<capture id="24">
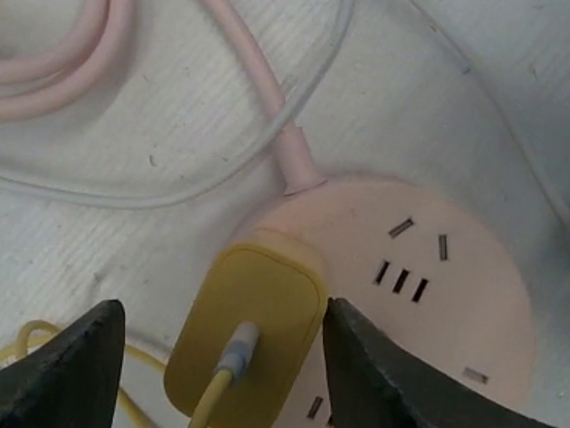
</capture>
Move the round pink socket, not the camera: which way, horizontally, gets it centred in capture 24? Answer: Left.
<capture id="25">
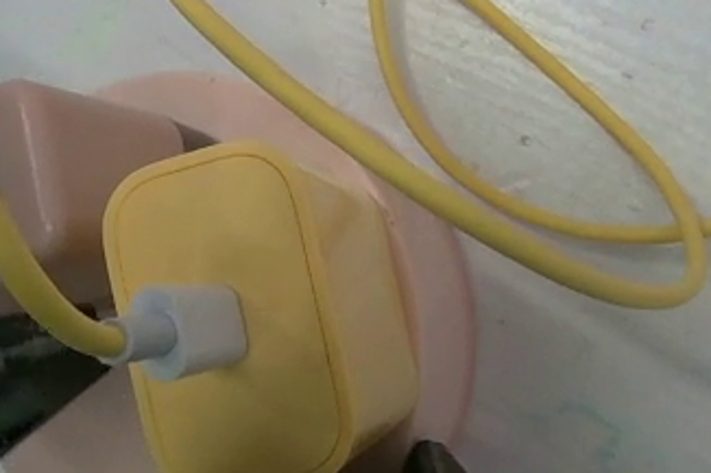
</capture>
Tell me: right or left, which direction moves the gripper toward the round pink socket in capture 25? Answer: Left.
